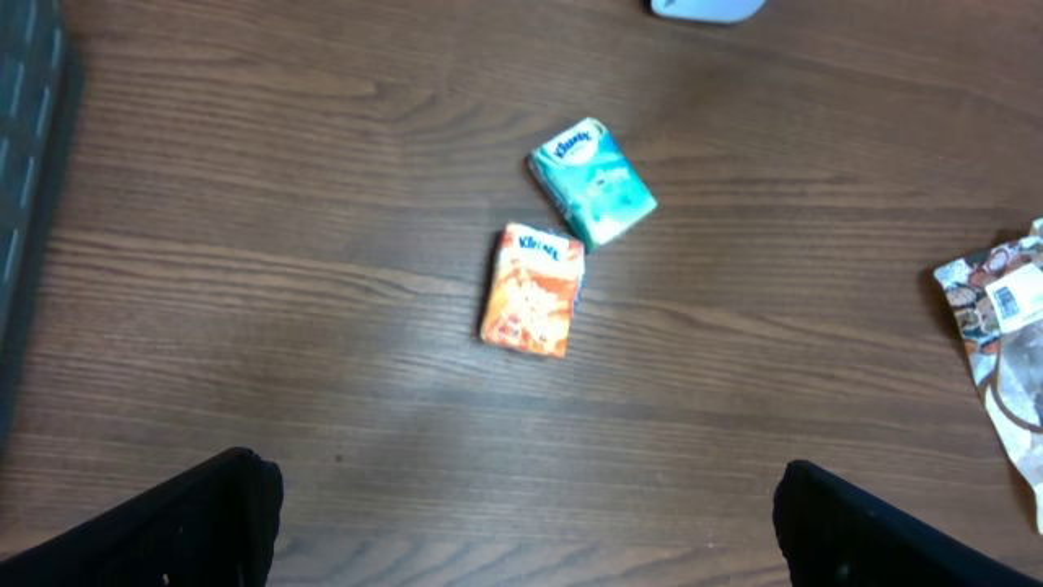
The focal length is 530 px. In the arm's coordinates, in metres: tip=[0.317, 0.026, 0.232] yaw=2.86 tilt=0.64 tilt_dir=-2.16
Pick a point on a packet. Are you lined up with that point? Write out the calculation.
Packet: pixel (538, 274)
Where the gripper would land if lowered straight down: (434, 405)
Gap right in the image ≈ 0.056 m
Gap up in the image ≈ 0.079 m
Image right, in the arm's axes = (cos(yaw), sin(yaw)) = (cos(2.86), sin(2.86)) = (-0.961, 0.278)
Image up, in the arm's axes = (-sin(yaw), cos(yaw)) = (-0.278, -0.961)
Move = gap right × image right + gap up × image up = 0.056 × (-0.961, 0.278) + 0.079 × (-0.278, -0.961) = (-0.076, -0.060) m
New position = tip + move = (0.317, 0.026) + (-0.076, -0.060) = (0.241, -0.034) m
Length of the move = √((-0.076)² + (-0.060)²) = 0.097 m
Lined up (within 0.02 m)? 0.097 ≥ 0.02, so no
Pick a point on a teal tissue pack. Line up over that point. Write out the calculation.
Teal tissue pack: pixel (580, 168)
Where the gripper would land if lowered straight down: (434, 405)
Gap right in the image ≈ 0.084 m
Gap up in the image ≈ 0.149 m
Image right, in the arm's axes = (cos(yaw), sin(yaw)) = (cos(2.86), sin(2.86)) = (-0.961, 0.278)
Image up, in the arm's axes = (-sin(yaw), cos(yaw)) = (-0.278, -0.961)
Move = gap right × image right + gap up × image up = 0.084 × (-0.961, 0.278) + 0.149 × (-0.278, -0.961) = (-0.122, -0.120) m
New position = tip + move = (0.317, 0.026) + (-0.122, -0.120) = (0.195, -0.094) m
Length of the move = √((-0.122)² + (-0.120)²) = 0.171 m
Lined up before the move (within 0.02 m)? 0.171 ≥ 0.02, so no
